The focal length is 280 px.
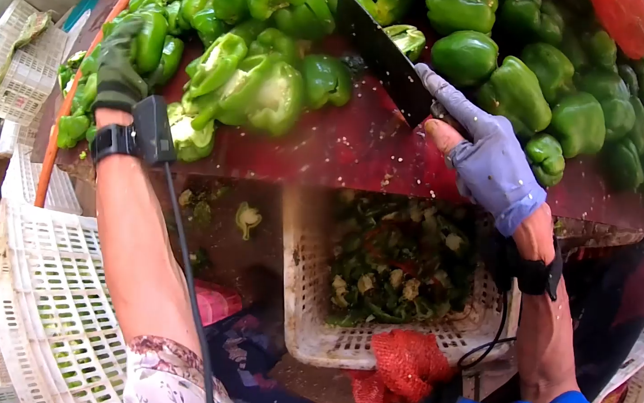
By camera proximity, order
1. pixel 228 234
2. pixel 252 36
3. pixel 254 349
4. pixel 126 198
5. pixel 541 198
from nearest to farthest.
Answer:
pixel 541 198 < pixel 126 198 < pixel 252 36 < pixel 254 349 < pixel 228 234

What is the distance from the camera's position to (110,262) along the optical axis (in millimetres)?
174

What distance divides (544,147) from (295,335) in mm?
414

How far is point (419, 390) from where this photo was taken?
11.62 inches

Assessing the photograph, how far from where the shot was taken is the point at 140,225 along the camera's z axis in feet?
0.651

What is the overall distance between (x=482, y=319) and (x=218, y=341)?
461 millimetres

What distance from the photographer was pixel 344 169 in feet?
1.055

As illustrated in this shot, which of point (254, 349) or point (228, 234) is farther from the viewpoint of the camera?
point (228, 234)

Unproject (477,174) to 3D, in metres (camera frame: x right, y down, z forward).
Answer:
(0.124, -0.021, 0.195)

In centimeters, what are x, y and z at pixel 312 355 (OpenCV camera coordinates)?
(-0.8, 22.7, 36.6)

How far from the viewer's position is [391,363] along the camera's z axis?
1.030ft

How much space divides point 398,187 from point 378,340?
0.694 feet

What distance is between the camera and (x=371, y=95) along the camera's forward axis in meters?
0.324

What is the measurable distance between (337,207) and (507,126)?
0.456m

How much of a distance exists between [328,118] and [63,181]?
1394mm

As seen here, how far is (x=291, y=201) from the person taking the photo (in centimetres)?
40.6

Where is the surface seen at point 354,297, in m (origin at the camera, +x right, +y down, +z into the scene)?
(0.072, 0.204, 0.567)

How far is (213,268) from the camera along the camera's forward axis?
72.2 cm

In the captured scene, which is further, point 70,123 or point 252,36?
point 70,123

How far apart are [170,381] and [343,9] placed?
43.0 cm

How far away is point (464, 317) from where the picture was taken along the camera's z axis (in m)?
0.488

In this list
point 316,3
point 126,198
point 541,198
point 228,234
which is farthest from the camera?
point 228,234

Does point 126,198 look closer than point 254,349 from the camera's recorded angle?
Yes
